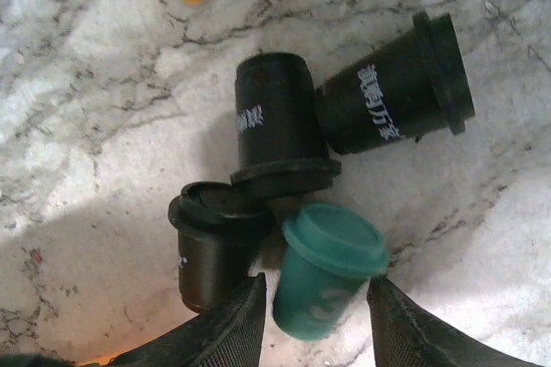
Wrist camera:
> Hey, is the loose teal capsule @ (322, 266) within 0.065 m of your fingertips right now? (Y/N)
Y
